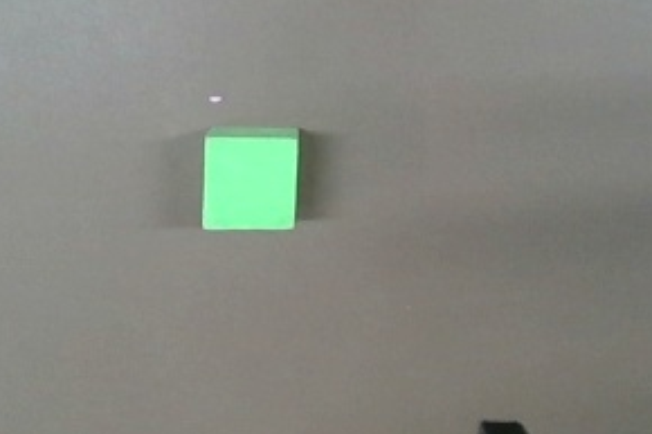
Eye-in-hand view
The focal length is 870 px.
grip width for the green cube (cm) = 5.8
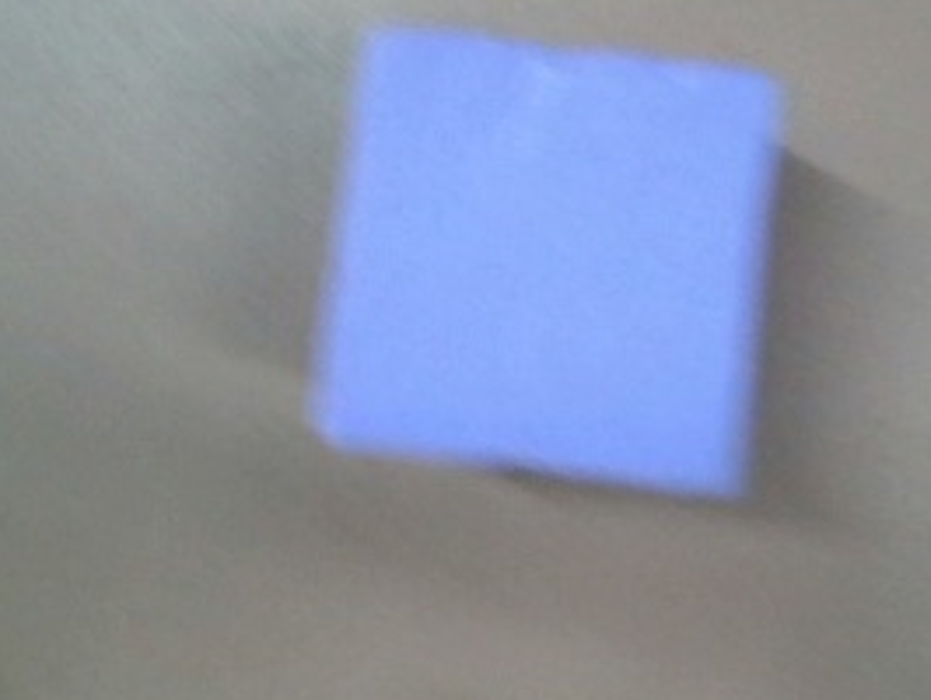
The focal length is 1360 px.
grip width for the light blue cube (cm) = 6.0
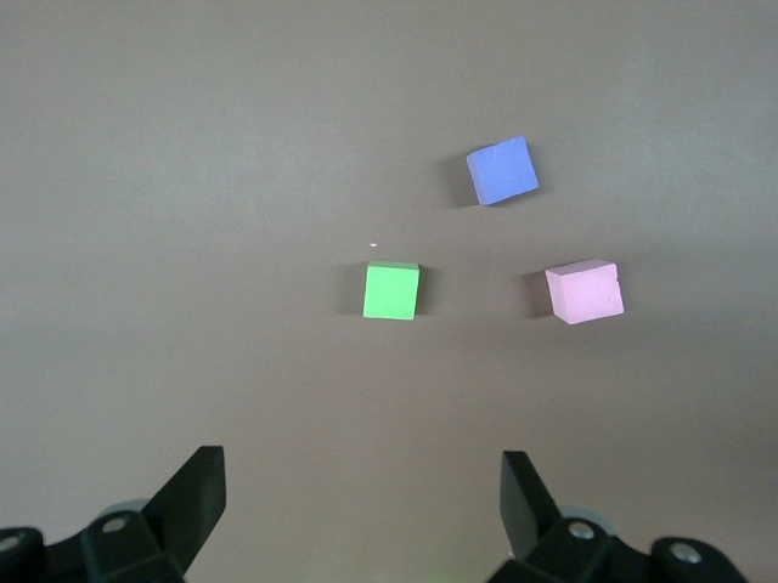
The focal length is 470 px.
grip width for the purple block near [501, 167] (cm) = 6.4
